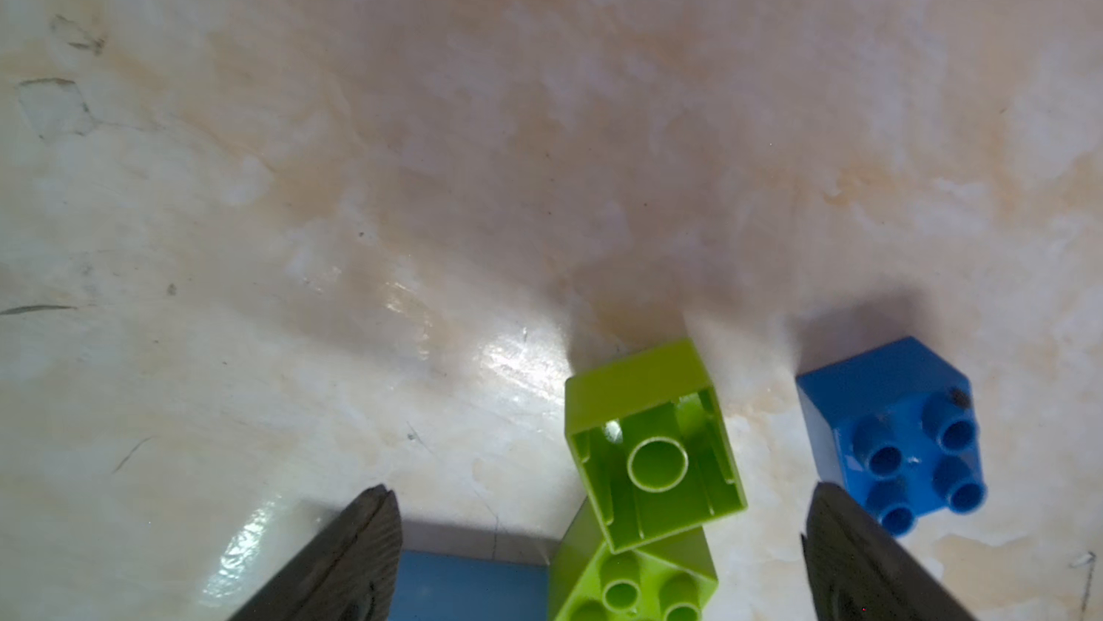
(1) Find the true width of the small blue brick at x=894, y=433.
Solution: 30 mm
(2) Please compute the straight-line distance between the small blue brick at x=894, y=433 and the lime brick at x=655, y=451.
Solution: 53 mm
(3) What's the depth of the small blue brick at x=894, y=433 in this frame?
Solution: 111 mm
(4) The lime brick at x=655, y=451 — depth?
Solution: 111 mm
